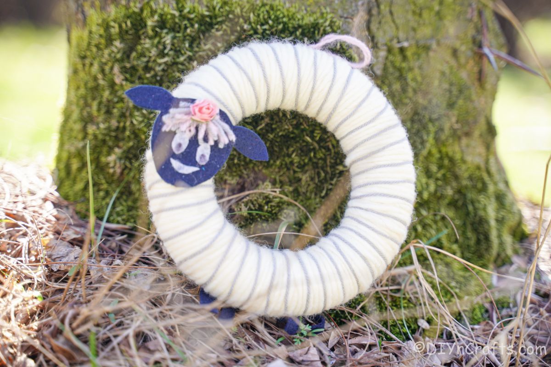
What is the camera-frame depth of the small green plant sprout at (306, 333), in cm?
66.6
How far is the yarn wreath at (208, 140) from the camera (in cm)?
64.4
